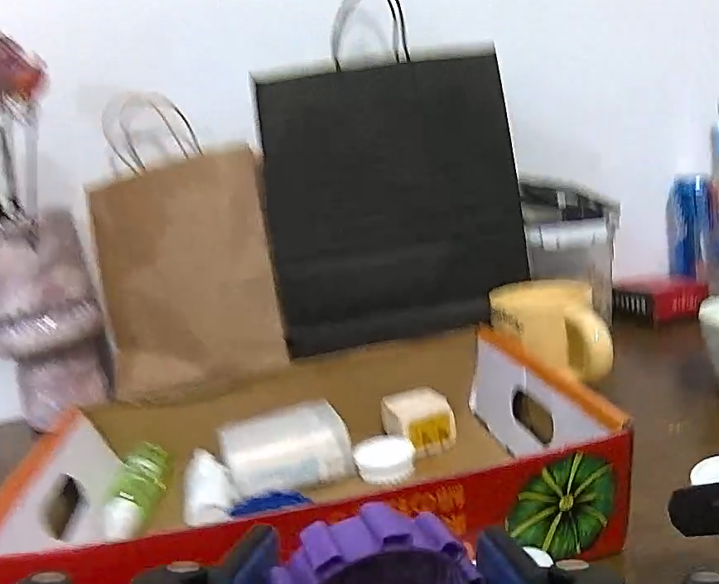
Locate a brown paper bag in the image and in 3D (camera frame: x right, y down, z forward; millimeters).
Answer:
(185, 267), at (-189, -30, 660)

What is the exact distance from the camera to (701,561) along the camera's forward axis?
0.834ft

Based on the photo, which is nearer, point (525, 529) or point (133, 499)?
point (525, 529)

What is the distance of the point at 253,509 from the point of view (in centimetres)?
34.5

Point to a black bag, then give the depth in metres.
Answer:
(393,200), 0.620 metres

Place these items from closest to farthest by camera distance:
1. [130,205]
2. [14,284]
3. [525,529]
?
[525,529], [14,284], [130,205]

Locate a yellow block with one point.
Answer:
(422, 420)

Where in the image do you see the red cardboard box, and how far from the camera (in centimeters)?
(575,499), 26.5 centimeters

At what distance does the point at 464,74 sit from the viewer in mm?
604

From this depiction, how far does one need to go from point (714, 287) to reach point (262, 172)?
51.8 cm

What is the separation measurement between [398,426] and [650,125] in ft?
1.856

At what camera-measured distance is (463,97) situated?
60.7 centimetres

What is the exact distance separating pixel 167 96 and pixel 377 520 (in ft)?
2.214

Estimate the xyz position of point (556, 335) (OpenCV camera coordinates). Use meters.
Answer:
(0.167, 0.034, 0.509)

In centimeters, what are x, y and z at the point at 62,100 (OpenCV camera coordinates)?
(-36.5, -24.9, 68.3)

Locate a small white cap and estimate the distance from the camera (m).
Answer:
[384, 459], 0.404 m

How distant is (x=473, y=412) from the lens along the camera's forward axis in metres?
0.490

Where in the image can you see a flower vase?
(49, 325)

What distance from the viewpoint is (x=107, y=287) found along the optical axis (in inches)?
26.85

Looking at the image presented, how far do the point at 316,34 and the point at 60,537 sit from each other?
59.9 cm

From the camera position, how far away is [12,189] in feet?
1.901

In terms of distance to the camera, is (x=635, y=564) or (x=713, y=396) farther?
(x=713, y=396)

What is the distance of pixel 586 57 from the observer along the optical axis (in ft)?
2.352
